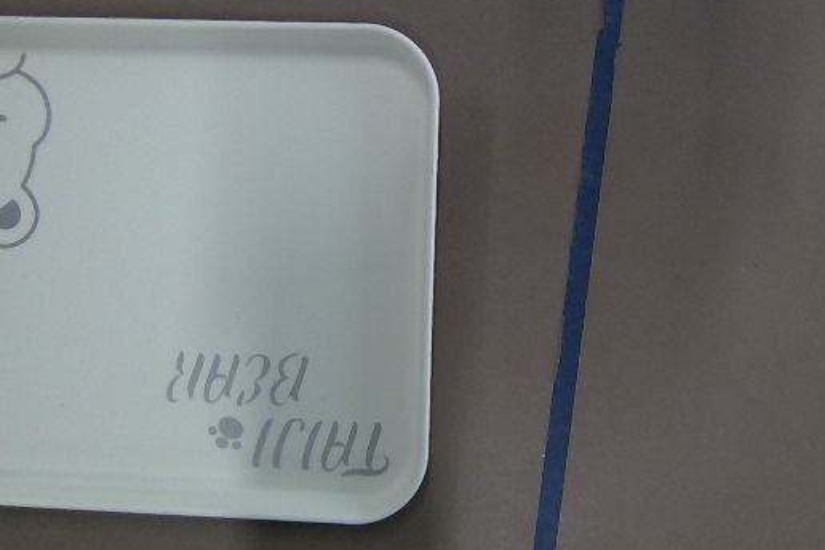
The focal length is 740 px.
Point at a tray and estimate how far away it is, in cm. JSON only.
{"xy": [218, 186], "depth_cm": 34.0}
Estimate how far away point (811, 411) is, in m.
0.336
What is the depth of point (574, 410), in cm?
33.9
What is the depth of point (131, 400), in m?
0.344
